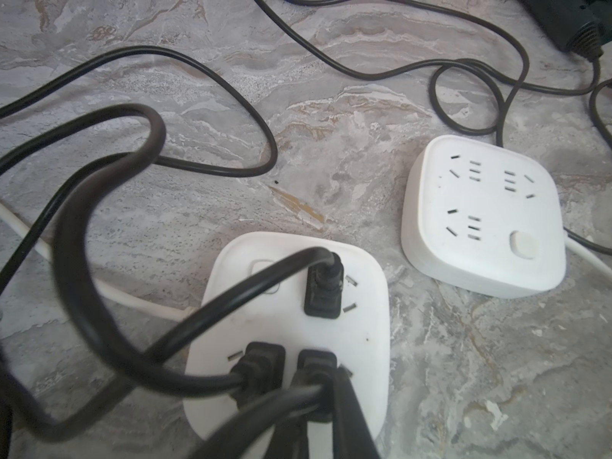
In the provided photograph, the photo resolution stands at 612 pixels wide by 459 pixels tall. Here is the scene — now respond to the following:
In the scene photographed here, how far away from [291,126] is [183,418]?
0.191 metres

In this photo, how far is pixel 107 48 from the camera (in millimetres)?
229

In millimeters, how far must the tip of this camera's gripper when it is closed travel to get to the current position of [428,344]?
92

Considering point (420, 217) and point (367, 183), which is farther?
point (367, 183)

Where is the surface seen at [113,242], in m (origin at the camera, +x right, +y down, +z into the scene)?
(-0.119, 0.008, 0.167)

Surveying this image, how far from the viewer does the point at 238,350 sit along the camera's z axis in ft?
0.387

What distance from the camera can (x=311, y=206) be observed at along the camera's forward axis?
18.4 cm

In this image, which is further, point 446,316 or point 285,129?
point 285,129

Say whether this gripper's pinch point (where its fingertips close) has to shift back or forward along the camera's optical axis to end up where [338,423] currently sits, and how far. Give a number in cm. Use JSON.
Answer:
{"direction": "back", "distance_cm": 2.7}

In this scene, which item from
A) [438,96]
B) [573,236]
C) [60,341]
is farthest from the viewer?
[438,96]

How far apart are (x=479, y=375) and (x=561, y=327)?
7.0cm

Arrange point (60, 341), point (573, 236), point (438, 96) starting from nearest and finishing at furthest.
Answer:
point (60, 341), point (573, 236), point (438, 96)

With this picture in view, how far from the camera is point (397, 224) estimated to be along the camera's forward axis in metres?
0.181

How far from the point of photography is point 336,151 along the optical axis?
0.666ft

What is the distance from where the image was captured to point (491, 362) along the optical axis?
0.493 ft

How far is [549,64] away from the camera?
10.25 inches

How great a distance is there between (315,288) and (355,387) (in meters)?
0.046

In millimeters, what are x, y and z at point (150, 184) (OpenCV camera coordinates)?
(-106, -29, 183)

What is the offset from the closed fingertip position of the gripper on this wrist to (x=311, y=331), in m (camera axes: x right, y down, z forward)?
(-0.003, -0.006, 0.029)

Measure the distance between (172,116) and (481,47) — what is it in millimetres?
308

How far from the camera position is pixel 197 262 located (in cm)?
16.5

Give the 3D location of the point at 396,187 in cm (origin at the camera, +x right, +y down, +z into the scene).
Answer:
(6.9, -3.0, 19.3)

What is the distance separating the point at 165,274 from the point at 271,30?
0.228 metres

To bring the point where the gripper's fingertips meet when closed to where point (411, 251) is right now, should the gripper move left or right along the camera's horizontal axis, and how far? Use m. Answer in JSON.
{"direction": "right", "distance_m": 0.063}

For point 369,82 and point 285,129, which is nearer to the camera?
point 285,129

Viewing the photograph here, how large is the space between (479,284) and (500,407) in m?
0.067

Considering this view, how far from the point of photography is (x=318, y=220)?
0.180m
